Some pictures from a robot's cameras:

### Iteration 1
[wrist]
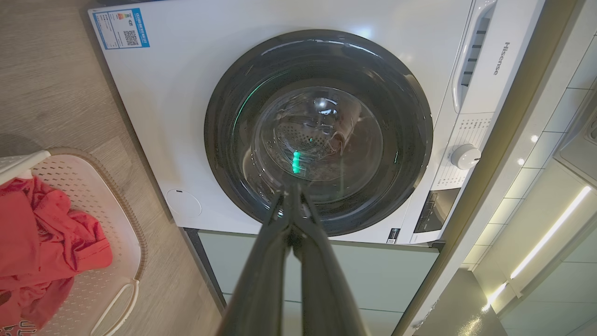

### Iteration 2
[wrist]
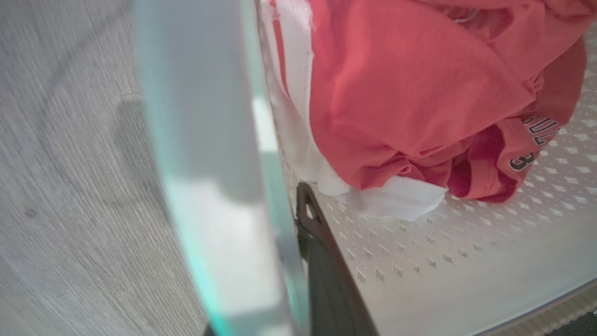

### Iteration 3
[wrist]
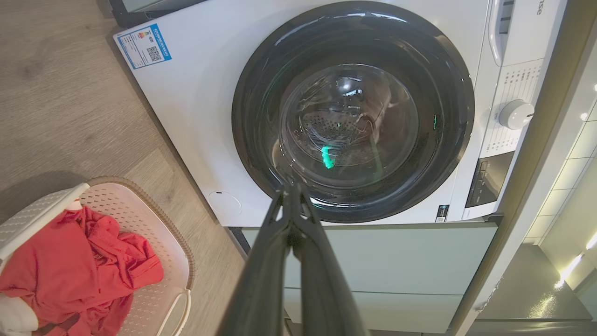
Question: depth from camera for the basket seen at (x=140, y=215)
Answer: 0.407 m

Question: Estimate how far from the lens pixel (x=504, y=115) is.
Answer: 0.432 m

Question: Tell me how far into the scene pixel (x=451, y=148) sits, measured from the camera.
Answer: 0.452 m

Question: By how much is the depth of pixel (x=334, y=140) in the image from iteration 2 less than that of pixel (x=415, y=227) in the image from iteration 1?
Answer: 0.509 m

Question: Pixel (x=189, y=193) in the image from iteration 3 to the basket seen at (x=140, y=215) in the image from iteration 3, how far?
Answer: 0.284 m

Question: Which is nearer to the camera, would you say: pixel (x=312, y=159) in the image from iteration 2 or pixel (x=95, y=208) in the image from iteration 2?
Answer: Pixel (x=312, y=159) in the image from iteration 2

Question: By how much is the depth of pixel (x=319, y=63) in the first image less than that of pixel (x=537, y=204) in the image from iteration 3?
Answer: 0.142 m

